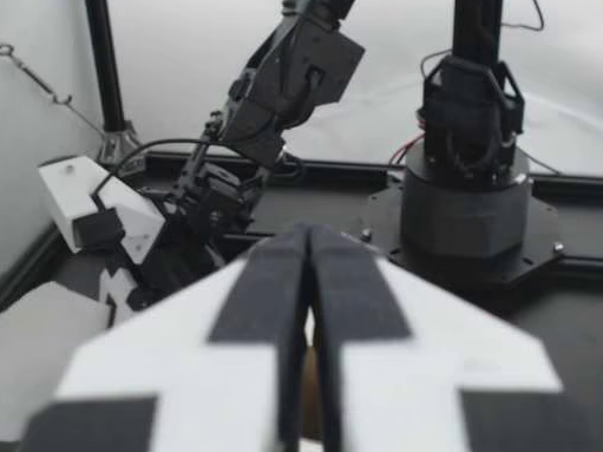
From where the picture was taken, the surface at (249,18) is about 31 inches away.
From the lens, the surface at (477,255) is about 25 inches away.
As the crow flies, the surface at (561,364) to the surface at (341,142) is 16 inches.
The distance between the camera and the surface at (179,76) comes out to 33 inches.
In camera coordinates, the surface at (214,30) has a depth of 32 inches.
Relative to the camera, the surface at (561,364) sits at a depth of 22 inches.
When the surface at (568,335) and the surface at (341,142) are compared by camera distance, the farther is the surface at (341,142).
